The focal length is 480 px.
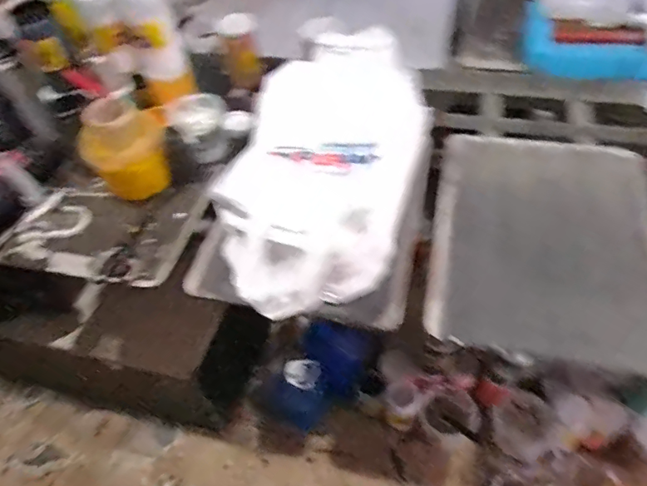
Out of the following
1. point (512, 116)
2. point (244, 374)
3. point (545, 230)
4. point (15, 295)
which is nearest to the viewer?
point (545, 230)

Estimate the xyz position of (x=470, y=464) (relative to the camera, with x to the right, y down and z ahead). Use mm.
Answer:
(428, 646, 1395)

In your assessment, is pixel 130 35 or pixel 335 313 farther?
pixel 130 35

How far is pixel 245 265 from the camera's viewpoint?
0.838 m

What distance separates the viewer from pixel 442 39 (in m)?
1.650

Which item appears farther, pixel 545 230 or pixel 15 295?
pixel 15 295

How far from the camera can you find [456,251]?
95.9 centimetres

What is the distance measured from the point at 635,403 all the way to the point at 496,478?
1.433ft

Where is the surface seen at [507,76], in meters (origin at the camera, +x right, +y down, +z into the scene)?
(0.515, -0.464, 1.338)

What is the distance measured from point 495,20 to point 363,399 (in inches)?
52.80

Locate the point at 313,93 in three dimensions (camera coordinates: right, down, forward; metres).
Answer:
(-0.022, -0.344, 1.102)

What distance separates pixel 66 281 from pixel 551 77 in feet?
4.778

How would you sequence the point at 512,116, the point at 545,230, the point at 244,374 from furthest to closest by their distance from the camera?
the point at 244,374 → the point at 512,116 → the point at 545,230

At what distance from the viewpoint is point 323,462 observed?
1.494 metres

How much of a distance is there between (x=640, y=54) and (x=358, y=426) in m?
1.297

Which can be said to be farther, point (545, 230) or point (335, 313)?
point (545, 230)

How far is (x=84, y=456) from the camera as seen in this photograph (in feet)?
4.965

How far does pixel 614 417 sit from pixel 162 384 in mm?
1324

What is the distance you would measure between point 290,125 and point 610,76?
0.859 m

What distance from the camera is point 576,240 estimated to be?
94.6cm

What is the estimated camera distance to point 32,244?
1.012m

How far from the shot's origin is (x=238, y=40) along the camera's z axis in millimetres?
1342

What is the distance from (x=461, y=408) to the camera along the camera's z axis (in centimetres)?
141.8
